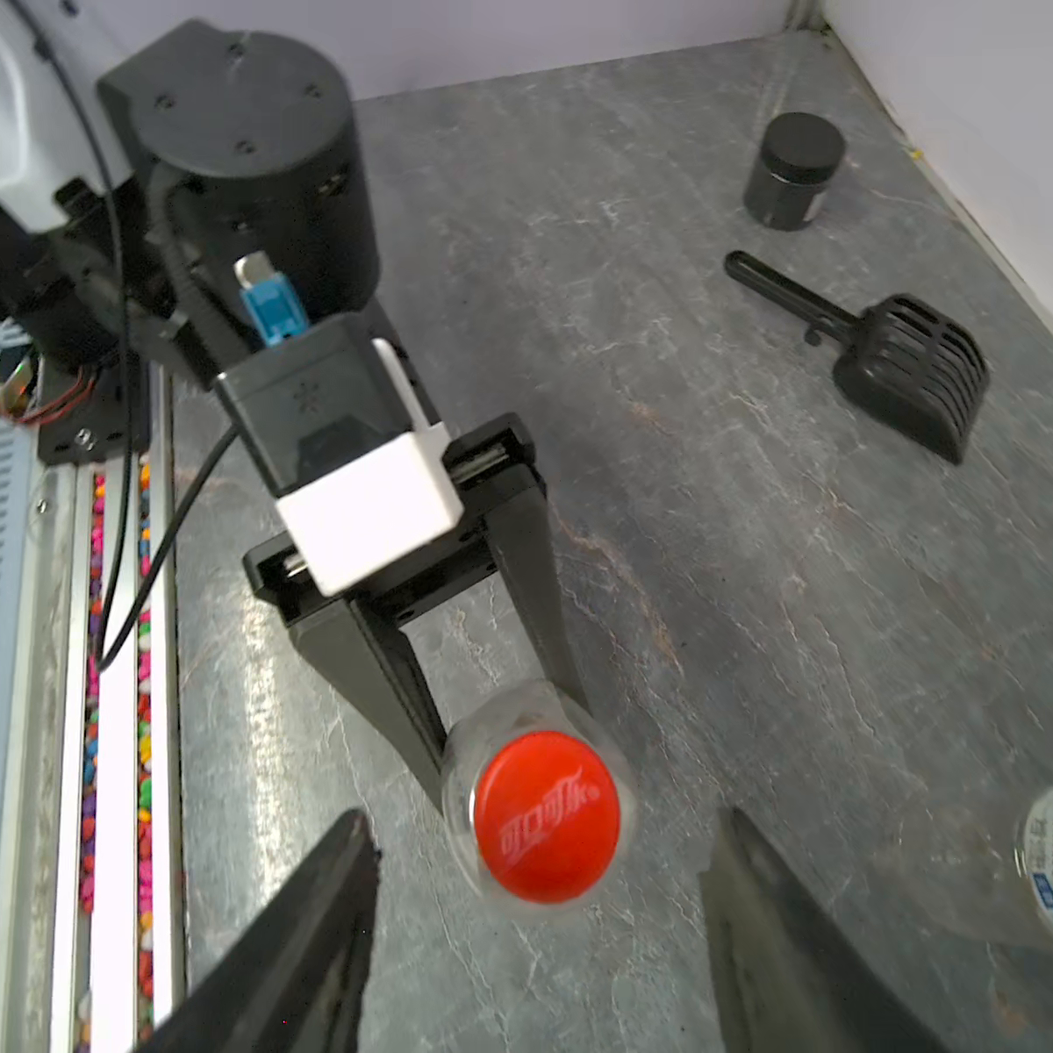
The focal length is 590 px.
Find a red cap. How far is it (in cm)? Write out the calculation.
Position in the image: (547, 802)
Endpoints: (474, 817), (620, 817)
Span in pixels = 620 − 474 = 146 px
Actual span ≈ 3.0 cm
Distance = focal length × actual span ÷ span in pixels = 590 × 3.0 ÷ 146 = 12.1 cm
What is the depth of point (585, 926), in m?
0.313
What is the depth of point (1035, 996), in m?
0.305
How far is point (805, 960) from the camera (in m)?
0.068
